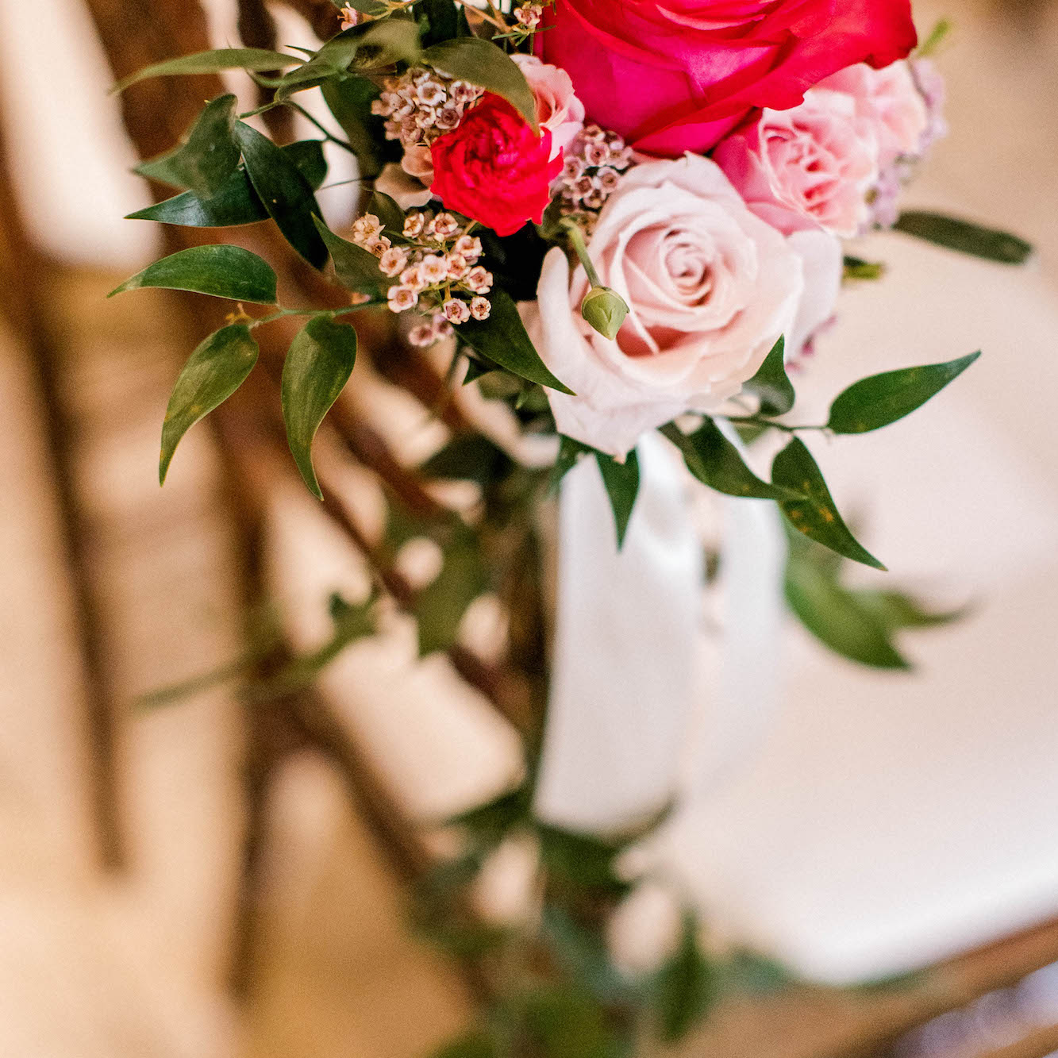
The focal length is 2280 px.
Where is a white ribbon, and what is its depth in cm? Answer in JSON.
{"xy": [657, 645], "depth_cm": 72.5}
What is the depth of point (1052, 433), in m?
1.050
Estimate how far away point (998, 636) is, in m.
0.970
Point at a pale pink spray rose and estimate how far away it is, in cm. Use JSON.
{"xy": [677, 302], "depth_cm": 55.2}
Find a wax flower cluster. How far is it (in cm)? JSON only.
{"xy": [431, 271], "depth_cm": 54.8}
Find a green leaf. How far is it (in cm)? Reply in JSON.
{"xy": [213, 64], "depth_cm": 56.7}
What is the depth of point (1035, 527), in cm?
101.3
